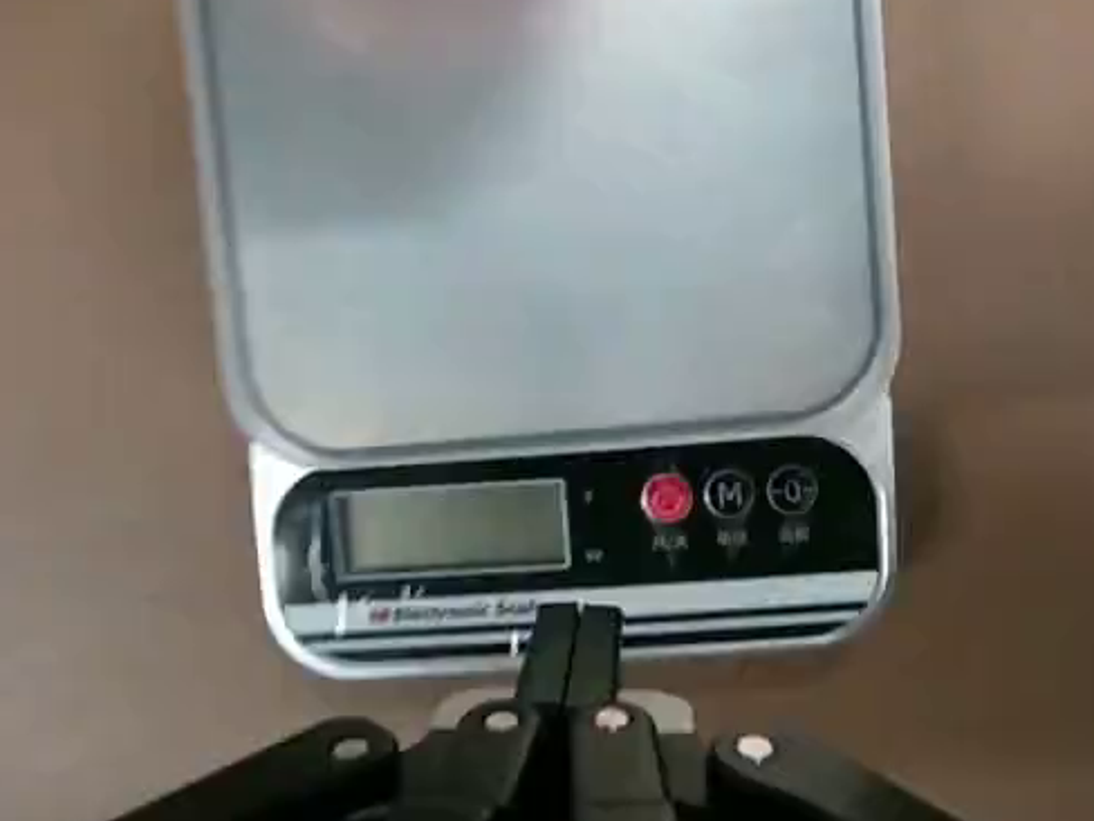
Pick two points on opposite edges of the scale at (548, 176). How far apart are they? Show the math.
Actual size: about 14.1 cm
Edges: (212, 269), (892, 217)
Apparent size = sqrt((892 - 212)^2 + (269 - 217)^2) = 682 px
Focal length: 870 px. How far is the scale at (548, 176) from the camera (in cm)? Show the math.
Distance = focal length * actual size / apparent size = 870 * 14.1 / 682 = 18.0 cm
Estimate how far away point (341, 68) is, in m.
0.176
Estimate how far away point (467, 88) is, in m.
0.177
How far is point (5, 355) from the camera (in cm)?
21.7
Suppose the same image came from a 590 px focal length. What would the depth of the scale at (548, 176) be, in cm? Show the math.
Distance = focal length * actual size / apparent size = 590 * 14.1 / 682 = 12.2 cm
